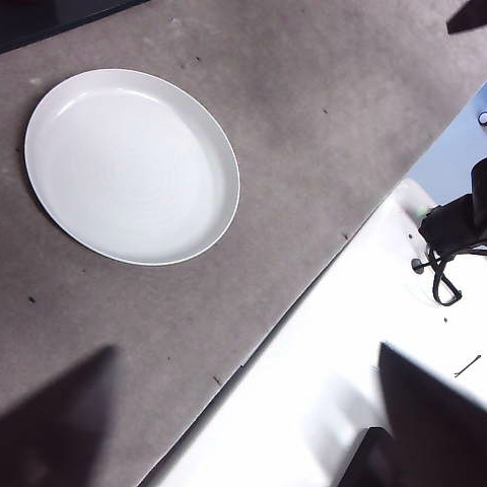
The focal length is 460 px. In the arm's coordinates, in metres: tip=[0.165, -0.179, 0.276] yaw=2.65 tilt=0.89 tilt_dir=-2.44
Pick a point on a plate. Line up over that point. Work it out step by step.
Plate: pixel (132, 164)
Where the gripper would land: (100, 428)
Error right in the image ≈ -0.005 m, after correcting for the viewing angle (in raw pixels, the point is right of the landing spot)
Error up in the image ≈ 0.219 m
Image right, in the arm's axes = (cos(yaw), sin(yaw)) = (cos(2.65), sin(2.65)) = (-0.882, 0.472)
Image up, in the arm's axes = (-sin(yaw), cos(yaw)) = (-0.472, -0.882)
Move = error right · image right + error up · image up = -0.005 · (-0.882, 0.472) + 0.219 · (-0.472, -0.882) = (-0.099, -0.196) m
New position = tip + move = (0.165, -0.179) + (-0.099, -0.196) = (0.066, -0.375) m
Length of the move = √((-0.099)² + (-0.196)²) = 0.220 m
Lined up before the move (within 0.02 m)? 0.220 ≥ 0.02, so no
